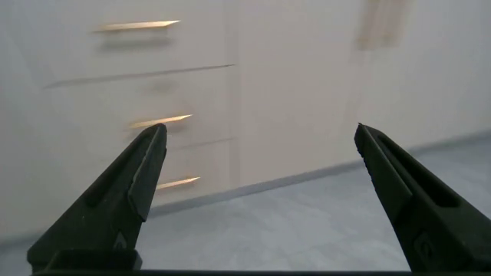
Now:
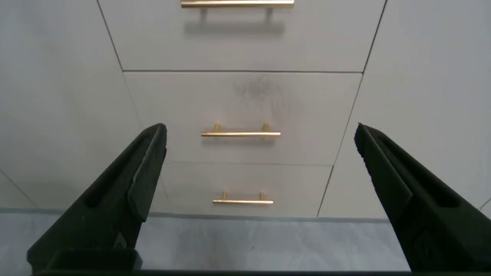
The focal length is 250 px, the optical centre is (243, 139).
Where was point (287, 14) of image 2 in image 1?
[172, 30]
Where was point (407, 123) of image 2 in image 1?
[269, 97]
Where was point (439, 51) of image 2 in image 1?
[268, 49]
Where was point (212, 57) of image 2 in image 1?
[126, 67]
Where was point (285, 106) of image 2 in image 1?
[186, 96]
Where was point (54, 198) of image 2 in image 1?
out of view
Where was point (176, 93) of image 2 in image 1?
[100, 98]
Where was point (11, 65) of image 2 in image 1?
out of view
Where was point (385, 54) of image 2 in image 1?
[239, 53]
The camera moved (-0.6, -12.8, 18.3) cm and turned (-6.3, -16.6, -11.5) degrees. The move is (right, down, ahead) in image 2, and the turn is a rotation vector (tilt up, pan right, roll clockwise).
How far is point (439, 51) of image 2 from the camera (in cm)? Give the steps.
Match in image 1: (268, 49)
Lens distortion: small
With the camera's turn undone = (268, 49) rotated by (6.3, 16.6, 11.5) degrees = (372, 23)
Disparity in x = 372 − 439 = -67 px
Pixels from centre = 372 − 243 = 129 px
Depth = (focal length × move right − pixels from centre × move ahead) ÷ disparity = (250 × (-0.6) − 129 × 18.3) ÷ (-67) = (-150 − 2360.7) ÷ (-67) = -2510.7 ÷ (-67) = 37.5 cm
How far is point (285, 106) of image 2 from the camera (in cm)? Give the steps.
Match in image 1: (186, 96)
Lens distortion: small
With the camera's turn undone = (186, 96) rotated by (6.3, 16.6, 11.5) degrees = (271, 65)
Disparity in y = 65 − 106 = -41 px
Pixels from centre = 65 − 139 = -74 px
Depth = (focal length × move down − pixels from centre × move ahead) ÷ disparity = (250 × (-12.8) − (-74) × 18.3) ÷ (-41) = (-3200 − (-1354.2)) ÷ (-41) = -1845.8 ÷ (-41) = 45.0 cm
